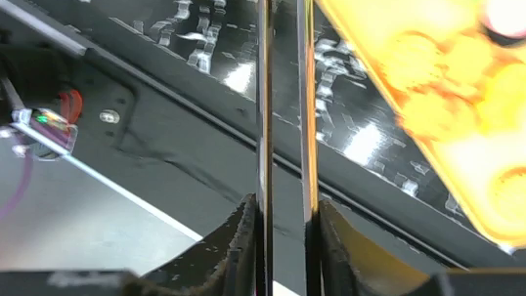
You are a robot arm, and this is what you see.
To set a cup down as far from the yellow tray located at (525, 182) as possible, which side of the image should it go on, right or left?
Left

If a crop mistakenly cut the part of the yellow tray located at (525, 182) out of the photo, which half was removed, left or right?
Right

